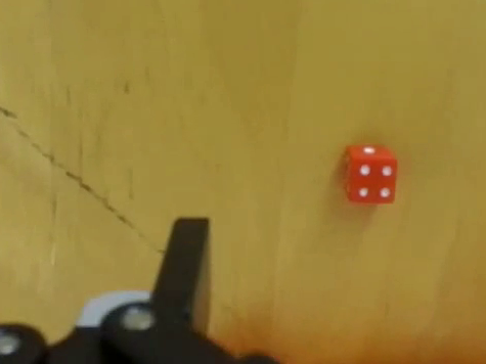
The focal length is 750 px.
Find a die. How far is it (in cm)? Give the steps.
Location: (371, 175)
Edge pixels: (370, 145), (370, 203)
Size in pixels = 203 - 145 = 58 px
Real size ≈ 2.0 cm
Depth = focal length · real size / size in pixels = 750 · 2.0 / 58 = 25.9 cm
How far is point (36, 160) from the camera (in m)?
0.254
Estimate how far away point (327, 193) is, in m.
0.261
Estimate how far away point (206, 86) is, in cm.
24.9
